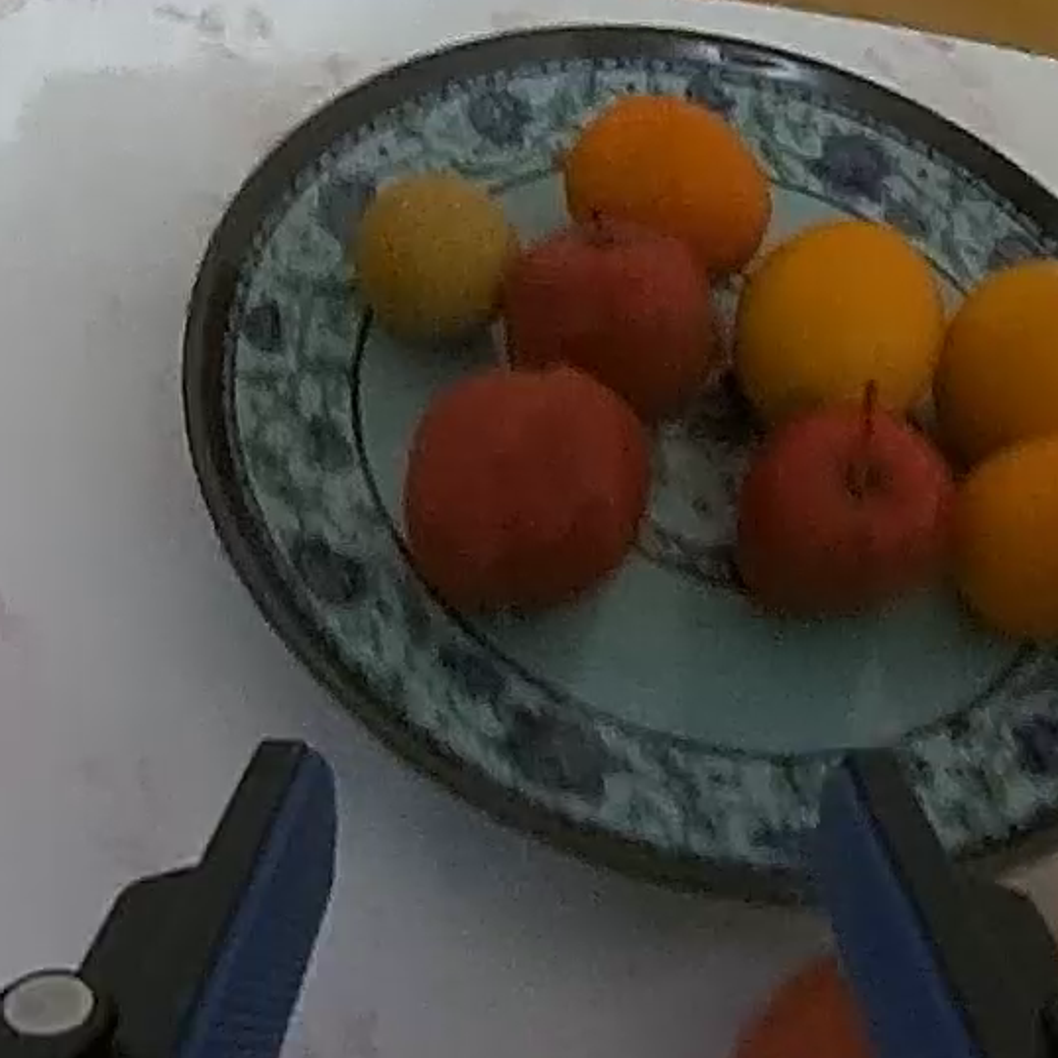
Determine which object is narrower in real life: the blue patterned plate near (622, 752) or the small yellow fruit near (431, 248).
the small yellow fruit
quick one: does the blue patterned plate near (622, 752) move right or left to get to the small yellow fruit near (431, 248)?
left
If someone slid the small yellow fruit near (431, 248) over to the blue patterned plate near (622, 752), would it travel up or down in the frame?
down
